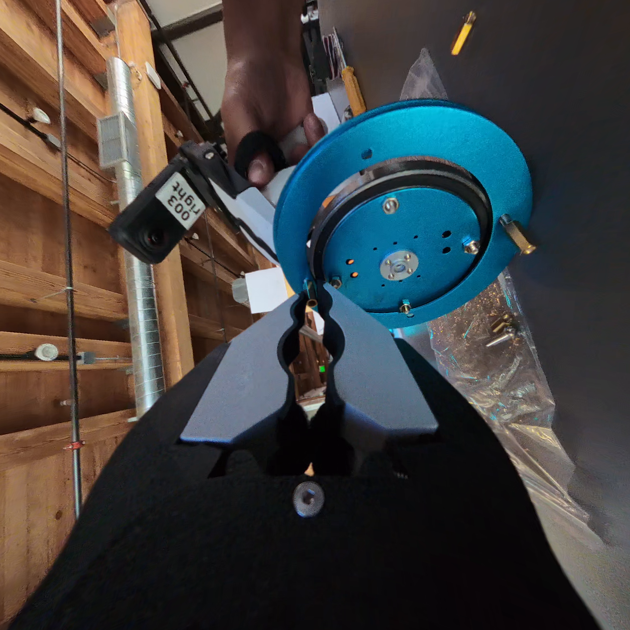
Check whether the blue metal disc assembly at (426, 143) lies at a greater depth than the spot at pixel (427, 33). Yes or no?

no

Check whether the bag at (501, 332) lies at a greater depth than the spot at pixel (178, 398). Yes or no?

yes

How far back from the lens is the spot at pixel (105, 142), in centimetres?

295.7cm

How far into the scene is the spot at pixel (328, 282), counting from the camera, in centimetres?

14.8cm

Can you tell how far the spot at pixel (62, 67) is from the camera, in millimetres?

2371mm

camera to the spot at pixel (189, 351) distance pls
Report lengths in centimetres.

332.3cm

